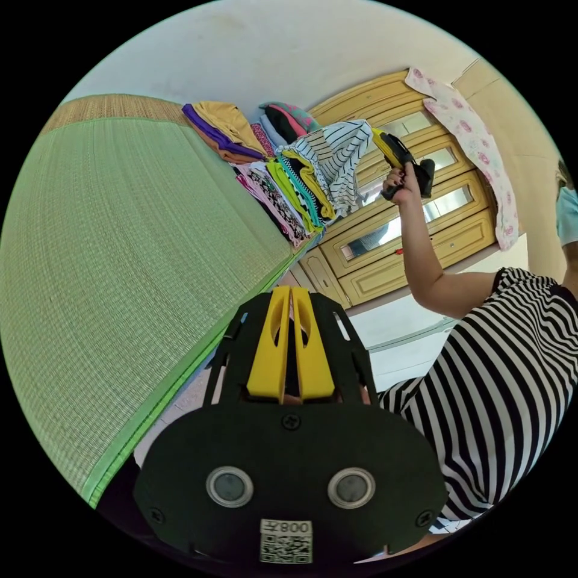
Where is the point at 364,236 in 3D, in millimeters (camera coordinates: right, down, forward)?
(672, -526, 1422)

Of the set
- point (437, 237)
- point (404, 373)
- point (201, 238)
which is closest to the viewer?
point (201, 238)

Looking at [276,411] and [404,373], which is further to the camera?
[404,373]

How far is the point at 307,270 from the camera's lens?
1.702m

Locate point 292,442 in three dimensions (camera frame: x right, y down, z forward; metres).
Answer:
(0.001, 0.046, 0.041)

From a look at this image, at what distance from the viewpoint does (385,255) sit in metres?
1.422

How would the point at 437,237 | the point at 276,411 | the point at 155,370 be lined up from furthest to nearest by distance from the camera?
the point at 437,237, the point at 155,370, the point at 276,411

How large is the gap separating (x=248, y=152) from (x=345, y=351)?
2.789ft

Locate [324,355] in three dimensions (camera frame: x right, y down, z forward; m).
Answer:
(0.015, 0.028, 0.075)

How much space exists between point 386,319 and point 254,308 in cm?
189.6

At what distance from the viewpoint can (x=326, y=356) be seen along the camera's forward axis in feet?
0.244

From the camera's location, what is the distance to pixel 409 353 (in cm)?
173.3

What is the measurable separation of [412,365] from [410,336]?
52.0 cm

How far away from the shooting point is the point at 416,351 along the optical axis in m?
1.696

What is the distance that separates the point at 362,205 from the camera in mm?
1275

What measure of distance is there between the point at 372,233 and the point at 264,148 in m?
1.128

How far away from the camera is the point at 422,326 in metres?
1.563

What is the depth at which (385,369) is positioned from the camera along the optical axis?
6.448 feet

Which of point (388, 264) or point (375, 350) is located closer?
point (388, 264)

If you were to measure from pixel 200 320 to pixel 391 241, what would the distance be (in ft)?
5.219

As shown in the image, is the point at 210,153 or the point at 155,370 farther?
the point at 210,153

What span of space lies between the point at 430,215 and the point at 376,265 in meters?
0.719

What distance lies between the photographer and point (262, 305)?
0.331ft
